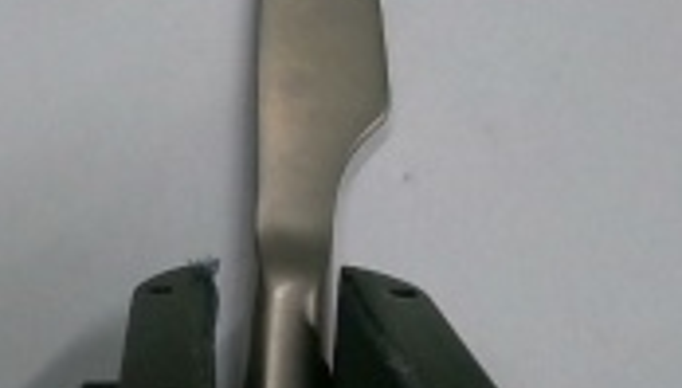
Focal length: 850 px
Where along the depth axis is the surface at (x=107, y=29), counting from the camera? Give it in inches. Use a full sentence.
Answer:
The range from the camera to the surface at (x=107, y=29) is 5.5 in.
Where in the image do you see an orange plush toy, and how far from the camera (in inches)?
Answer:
This photo doesn't show any orange plush toy.
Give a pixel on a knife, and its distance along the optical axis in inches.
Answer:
(x=319, y=68), 5.6 in
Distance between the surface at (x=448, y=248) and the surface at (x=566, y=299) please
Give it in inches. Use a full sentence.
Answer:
A string stretched from the surface at (x=448, y=248) to the surface at (x=566, y=299) would measure 0.7 in.
